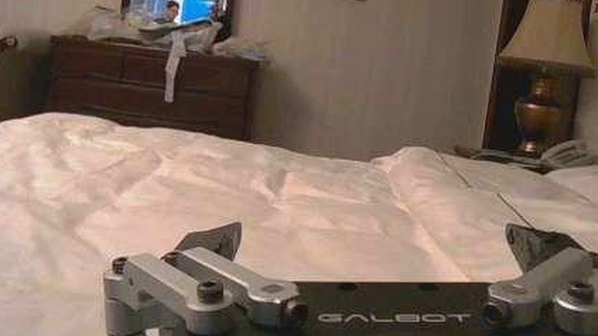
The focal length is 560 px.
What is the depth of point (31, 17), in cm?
358.5
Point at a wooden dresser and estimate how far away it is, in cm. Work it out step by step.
Pixel: (110, 81)
Edge pixels: (51, 73), (251, 100)
Size in pixels = sqrt((251 - 51)^2 + (100 - 73)^2) = 202 px
Real size: about 114.3 cm
Depth = focal length * real size / size in pixels = 560 * 114.3 / 202 = 316.9 cm
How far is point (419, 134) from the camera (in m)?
3.891
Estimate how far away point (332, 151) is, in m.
3.838
